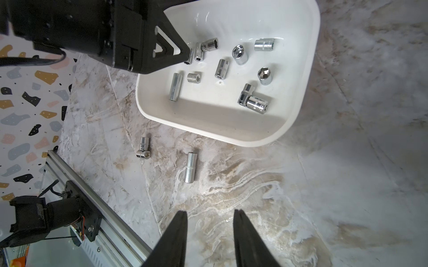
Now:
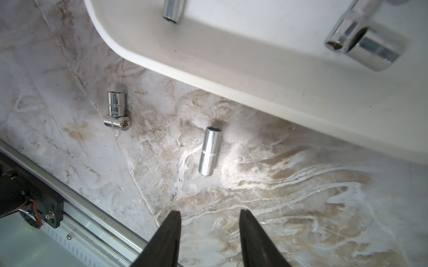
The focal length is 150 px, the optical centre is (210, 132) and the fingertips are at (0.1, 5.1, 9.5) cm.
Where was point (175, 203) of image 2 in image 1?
[171, 211]
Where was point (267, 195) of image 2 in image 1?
[227, 197]
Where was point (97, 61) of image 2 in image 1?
[138, 122]
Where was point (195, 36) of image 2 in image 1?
[184, 106]
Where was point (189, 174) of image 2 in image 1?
[180, 186]
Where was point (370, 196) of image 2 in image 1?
[286, 190]
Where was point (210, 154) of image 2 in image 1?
[190, 168]
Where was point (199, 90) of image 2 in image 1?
[186, 132]
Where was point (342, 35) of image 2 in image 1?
[240, 100]
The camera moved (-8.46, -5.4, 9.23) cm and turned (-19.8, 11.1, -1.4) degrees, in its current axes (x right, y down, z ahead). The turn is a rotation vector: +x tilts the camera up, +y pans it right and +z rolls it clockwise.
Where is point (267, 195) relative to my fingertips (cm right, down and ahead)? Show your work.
In image 1: (227, 197)
Lens distortion: small
Without the rotation = (227, 197) rotated by (19.8, -11.1, 1.4) degrees = (197, 141)
Parallax in x = 197 - 267 = -70 px
Pixels from centre = 197 - 210 = -13 px
Depth = (focal length * move right - pixels from centre * move ahead) / parallax = (150 * (-8.46) - (-13) * 9.23) / (-70) = (-1269 - (-119.99)) / (-70) = -1149.01 / (-70) = 16.4 cm
Right of the camera: about 6.2 cm
Down from the camera: about 6.5 cm
Offset = (right, down, depth) - fingertips = (6.2, 6.5, 16.4) - (0.1, 5.1, 9.5) = (6.1, 1.4, 6.9) cm
Between the fingers? no
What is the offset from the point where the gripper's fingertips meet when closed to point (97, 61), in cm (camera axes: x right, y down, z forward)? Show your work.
In image 1: (138, 122)
Lens distortion: small
Without the rotation = (138, 122) rotated by (19.8, -11.1, 1.4) degrees = (89, 58)
Parallax in x = 89 - 97 = -8 px, too small to triangulate
Depth: about 18.8 cm
Right of the camera: about -14.2 cm
Down from the camera: about -8.3 cm
Offset = (right, down, depth) - fingertips = (-14.2, -8.3, 18.8) - (0.1, 5.1, 9.5) = (-14.3, -13.4, 9.3) cm
Between the fingers? no
